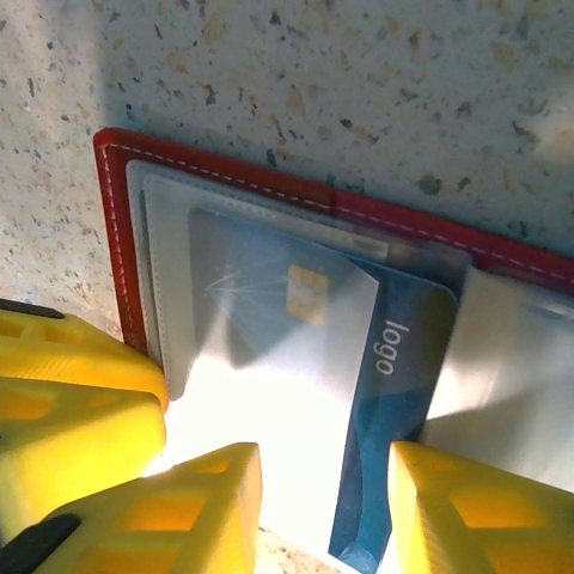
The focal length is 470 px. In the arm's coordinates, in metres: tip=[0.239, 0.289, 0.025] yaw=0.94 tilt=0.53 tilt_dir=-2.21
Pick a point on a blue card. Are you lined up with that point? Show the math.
Blue card: pixel (394, 395)
Where the gripper would land: (345, 437)
Gap right in the image ≈ 0.010 m
Gap up in the image ≈ 0.016 m
Image right, in the arm's axes = (cos(yaw), sin(yaw)) = (cos(0.94), sin(0.94)) = (0.590, 0.808)
Image up, in the arm's axes = (-sin(yaw), cos(yaw)) = (-0.808, 0.590)
Move = gap right × image right + gap up × image up = 0.010 × (0.590, 0.808) + 0.016 × (-0.808, 0.590) = (-0.007, 0.018) m
Goal = tip + move = (0.239, 0.289) + (-0.007, 0.018) = (0.232, 0.307) m
Length of the move = √((-0.007)² + 0.018²) = 0.019 m
Lined up (within 0.02 m)? 0.019 < 0.02, so yes
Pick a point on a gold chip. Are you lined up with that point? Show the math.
Gold chip: pixel (309, 294)
Where the gripper would land: (345, 437)
Gap right in the image ≈ -0.008 m
Gap up in the image ≈ 0.033 m
Image right, in the arm's axes = (cos(yaw), sin(yaw)) = (cos(0.94), sin(0.94)) = (0.590, 0.808)
Image up, in the arm's axes = (-sin(yaw), cos(yaw)) = (-0.808, 0.590)
Move = gap right × image right + gap up × image up = -0.008 × (0.590, 0.808) + 0.033 × (-0.808, 0.590) = (-0.031, 0.013) m
Goal = tip + move = (0.239, 0.289) + (-0.031, 0.013) = (0.208, 0.302) m
Length of the move = √((-0.031)² + 0.013²) = 0.034 m
Lined up (within 0.02 m)? 0.034 ≥ 0.02, so no
